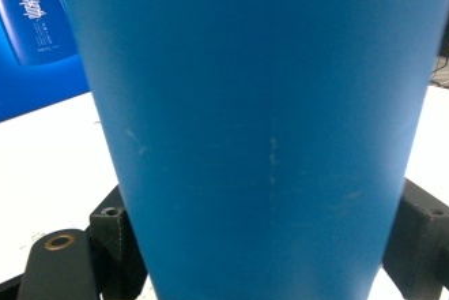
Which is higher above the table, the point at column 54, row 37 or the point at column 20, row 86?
point at column 54, row 37
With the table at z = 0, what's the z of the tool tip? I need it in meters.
0.068
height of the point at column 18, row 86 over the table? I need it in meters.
0.029
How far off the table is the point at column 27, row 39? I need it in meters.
0.071
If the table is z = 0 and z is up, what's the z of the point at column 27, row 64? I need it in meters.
0.049
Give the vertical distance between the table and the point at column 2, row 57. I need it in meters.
0.060
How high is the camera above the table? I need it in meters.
0.141
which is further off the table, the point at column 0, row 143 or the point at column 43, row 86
point at column 43, row 86
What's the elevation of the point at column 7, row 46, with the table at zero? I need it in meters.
0.069
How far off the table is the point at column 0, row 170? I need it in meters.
0.000
